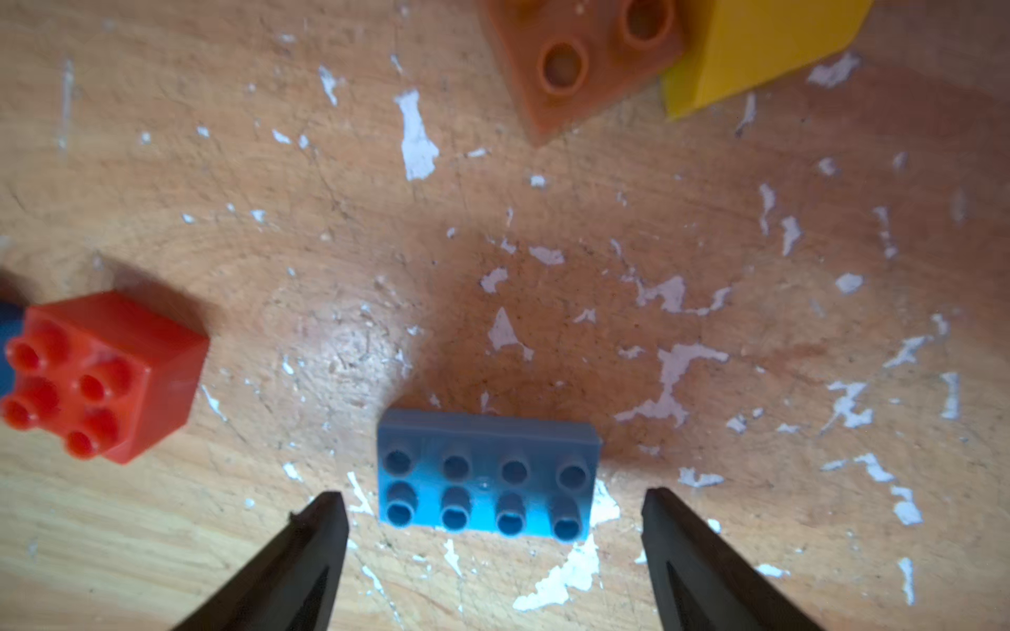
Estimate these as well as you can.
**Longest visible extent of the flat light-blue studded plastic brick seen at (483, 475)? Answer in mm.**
61

